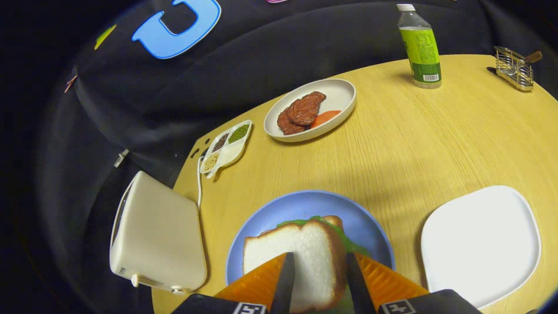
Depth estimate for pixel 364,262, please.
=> From the viewpoint of this photo, pixel 364,262 is 0.104 metres away.
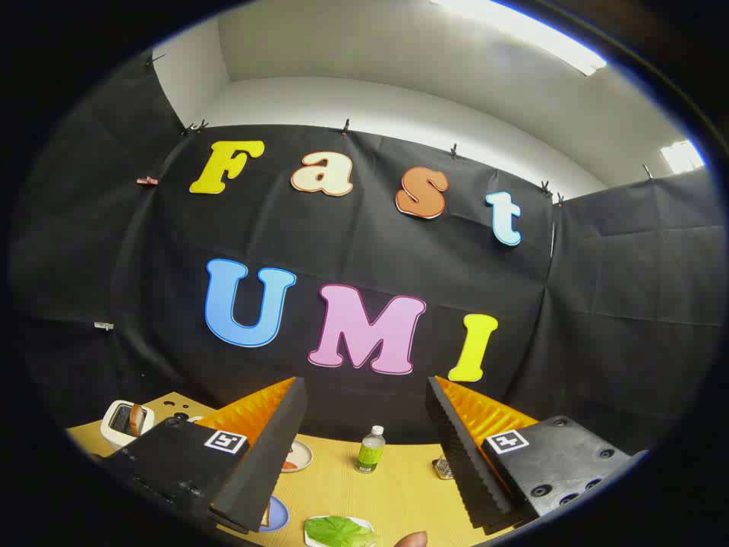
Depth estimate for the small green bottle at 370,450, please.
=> From the viewpoint of this photo, the small green bottle at 370,450 is 0.457 metres away.
